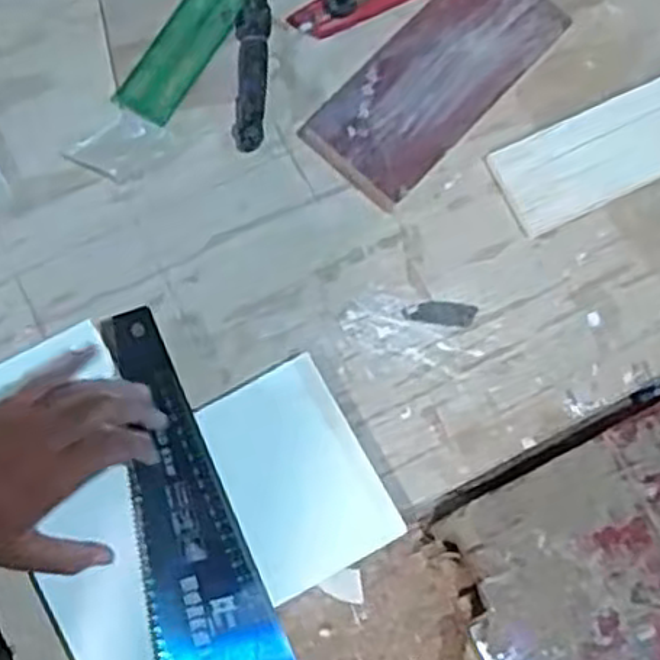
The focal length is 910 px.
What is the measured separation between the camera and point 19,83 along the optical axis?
0.72m

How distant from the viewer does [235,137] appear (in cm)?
71.6

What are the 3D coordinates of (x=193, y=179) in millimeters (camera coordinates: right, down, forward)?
(-105, -115, 703)

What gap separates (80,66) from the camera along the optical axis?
0.72 metres

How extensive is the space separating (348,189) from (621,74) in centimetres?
23.5

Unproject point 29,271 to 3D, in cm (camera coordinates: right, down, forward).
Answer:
(-22.5, -4.3, 67.5)

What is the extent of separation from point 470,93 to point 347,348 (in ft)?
0.72

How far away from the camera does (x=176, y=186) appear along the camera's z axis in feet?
2.30

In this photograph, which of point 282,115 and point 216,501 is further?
point 282,115

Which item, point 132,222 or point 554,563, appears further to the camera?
point 554,563

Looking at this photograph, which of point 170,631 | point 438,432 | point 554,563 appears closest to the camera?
point 170,631

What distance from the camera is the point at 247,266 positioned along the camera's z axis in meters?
0.69

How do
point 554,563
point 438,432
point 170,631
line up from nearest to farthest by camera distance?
point 170,631 < point 438,432 < point 554,563

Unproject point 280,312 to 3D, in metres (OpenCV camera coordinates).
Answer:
(-0.037, -0.012, 0.680)

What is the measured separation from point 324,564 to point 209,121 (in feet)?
1.14

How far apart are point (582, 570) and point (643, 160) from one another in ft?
2.22

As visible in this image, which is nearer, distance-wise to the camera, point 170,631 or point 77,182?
point 170,631

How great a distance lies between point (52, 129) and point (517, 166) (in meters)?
0.36

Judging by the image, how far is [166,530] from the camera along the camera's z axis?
0.61 metres

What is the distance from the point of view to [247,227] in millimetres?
696

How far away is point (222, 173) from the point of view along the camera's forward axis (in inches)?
27.82

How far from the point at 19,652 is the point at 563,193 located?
20.51 inches

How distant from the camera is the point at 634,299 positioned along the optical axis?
2.298 feet
